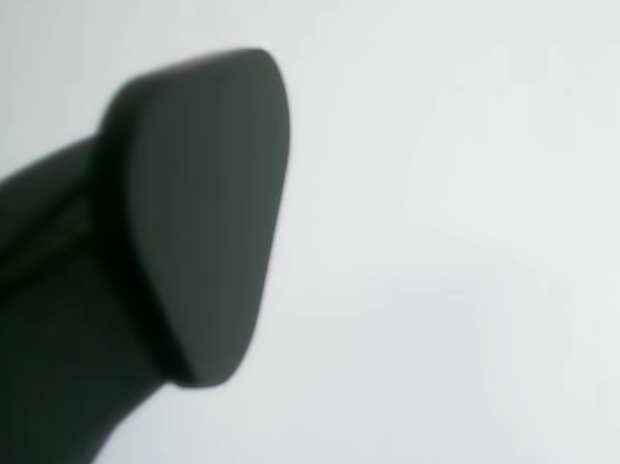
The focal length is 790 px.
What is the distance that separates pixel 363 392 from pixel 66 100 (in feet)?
0.673

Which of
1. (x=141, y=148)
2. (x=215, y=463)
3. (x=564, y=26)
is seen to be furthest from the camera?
(x=215, y=463)

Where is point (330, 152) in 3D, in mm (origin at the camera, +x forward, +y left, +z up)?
(294, -8, 28)

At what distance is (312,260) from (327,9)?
0.093 meters

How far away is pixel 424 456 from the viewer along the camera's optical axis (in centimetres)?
26.0

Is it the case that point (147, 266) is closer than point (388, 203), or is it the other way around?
point (147, 266)

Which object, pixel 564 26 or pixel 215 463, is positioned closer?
pixel 564 26

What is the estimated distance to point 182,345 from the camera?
0.088m

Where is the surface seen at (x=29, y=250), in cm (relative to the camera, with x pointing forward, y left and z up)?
(7.6, 2.2, -0.1)

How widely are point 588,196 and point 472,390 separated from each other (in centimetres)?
7.1

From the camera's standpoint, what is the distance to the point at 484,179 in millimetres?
250

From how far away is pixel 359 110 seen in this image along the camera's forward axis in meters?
0.286

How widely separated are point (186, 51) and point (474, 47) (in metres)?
0.138

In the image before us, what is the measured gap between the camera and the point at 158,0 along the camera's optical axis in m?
0.363

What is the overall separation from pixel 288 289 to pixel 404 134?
7.2 centimetres

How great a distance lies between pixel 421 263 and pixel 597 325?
0.065m

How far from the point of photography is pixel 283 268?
0.306 meters

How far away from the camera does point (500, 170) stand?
0.807 feet

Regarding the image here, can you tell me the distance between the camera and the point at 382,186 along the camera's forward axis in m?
0.277

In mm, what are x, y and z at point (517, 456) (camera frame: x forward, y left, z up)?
(238, -61, -68)

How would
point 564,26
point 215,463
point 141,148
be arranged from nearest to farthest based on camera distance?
point 141,148, point 564,26, point 215,463

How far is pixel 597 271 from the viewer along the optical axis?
22.3 cm
